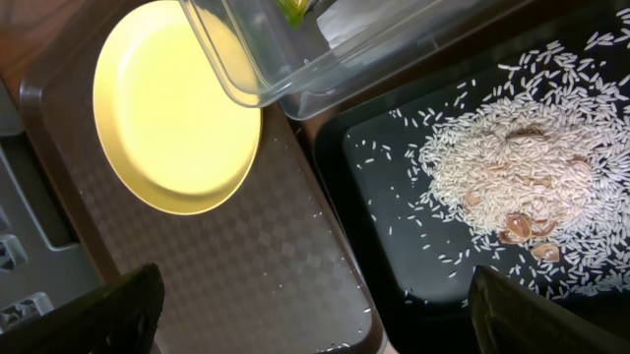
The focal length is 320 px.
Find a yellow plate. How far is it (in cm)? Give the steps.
Position in the image: (180, 136)
Opposite edges: (108, 37), (230, 196)
Span in pixels = sqrt((230 - 108)**2 + (196 - 37)**2) = 200 px
Actual span ~ 18.7 cm
Distance from the camera = focal length * actual span / span in pixels = 320 * 18.7 / 200 = 29.9 cm
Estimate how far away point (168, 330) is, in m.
0.364
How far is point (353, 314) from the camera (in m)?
0.276
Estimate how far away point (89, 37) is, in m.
0.322
